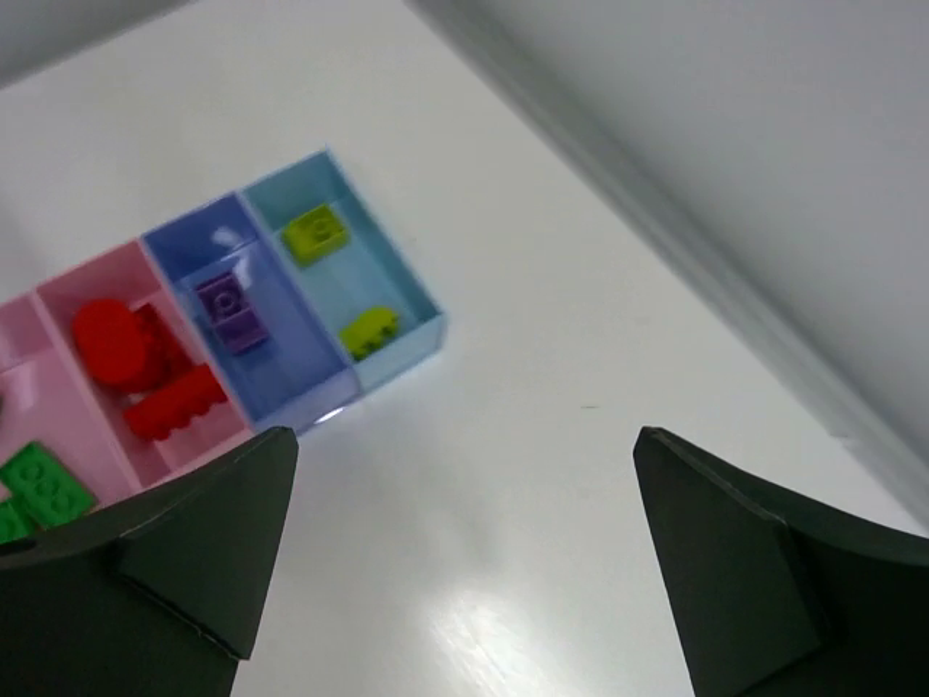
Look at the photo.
If the purple lego seen at (240, 330) had been mistakenly moved to exactly where the green brick seen at (50, 492) is, which way would it need to go back in the image, right or left?
A) right
B) left
A

Going to the green brick seen at (50, 492) after the purple lego seen at (240, 330), would the gripper head left or right?
A) left
B) right
A

